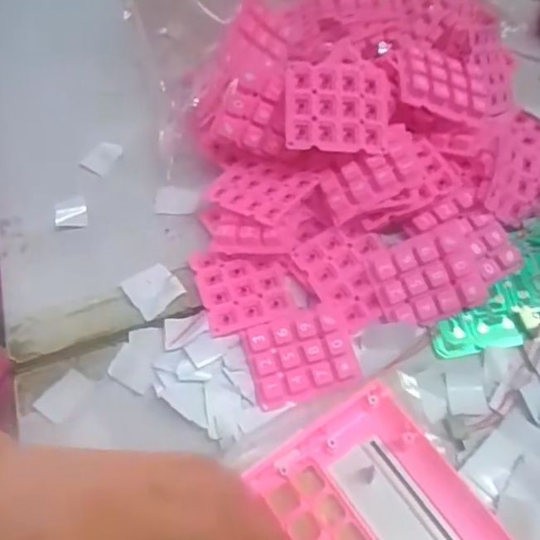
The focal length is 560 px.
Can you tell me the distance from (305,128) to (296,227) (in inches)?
2.37

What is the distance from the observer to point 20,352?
1.091 feet

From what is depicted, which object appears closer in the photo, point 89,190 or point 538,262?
point 538,262

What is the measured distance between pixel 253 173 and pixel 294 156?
2.8 centimetres

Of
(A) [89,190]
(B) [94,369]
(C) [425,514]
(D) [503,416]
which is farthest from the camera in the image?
(A) [89,190]

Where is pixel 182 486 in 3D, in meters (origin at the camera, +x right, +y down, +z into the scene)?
(-0.032, 0.080, 0.207)

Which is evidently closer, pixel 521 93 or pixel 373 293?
pixel 373 293

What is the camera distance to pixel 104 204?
38.8cm

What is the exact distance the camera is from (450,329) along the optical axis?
32.9 cm

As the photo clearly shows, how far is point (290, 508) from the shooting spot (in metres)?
0.26

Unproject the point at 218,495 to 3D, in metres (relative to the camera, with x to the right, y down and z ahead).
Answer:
(-0.019, 0.083, 0.208)

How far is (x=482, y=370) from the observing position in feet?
1.04

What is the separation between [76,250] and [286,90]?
17.3cm

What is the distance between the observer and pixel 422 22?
0.39m

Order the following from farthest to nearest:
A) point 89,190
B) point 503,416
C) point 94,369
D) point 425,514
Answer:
1. point 89,190
2. point 94,369
3. point 503,416
4. point 425,514

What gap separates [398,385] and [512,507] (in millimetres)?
78

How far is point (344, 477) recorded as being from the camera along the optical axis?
26.5cm

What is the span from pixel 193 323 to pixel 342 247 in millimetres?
99

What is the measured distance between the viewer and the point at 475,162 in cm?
35.7

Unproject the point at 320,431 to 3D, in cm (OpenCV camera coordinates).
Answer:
(2.4, 7.7, 27.0)

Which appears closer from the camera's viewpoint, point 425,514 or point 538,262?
point 425,514

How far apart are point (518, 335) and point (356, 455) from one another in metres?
0.13

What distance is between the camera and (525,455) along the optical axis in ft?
0.94
